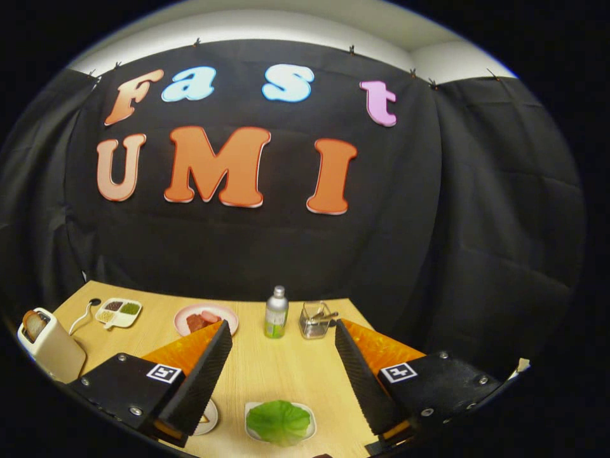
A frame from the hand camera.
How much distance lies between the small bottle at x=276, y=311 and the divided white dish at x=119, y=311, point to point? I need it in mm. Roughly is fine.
They're about 502 mm apart.
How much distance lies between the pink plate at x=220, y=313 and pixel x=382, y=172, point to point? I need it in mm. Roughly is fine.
They're about 795 mm apart.
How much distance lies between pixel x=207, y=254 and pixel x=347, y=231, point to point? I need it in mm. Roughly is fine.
They're about 525 mm apart.
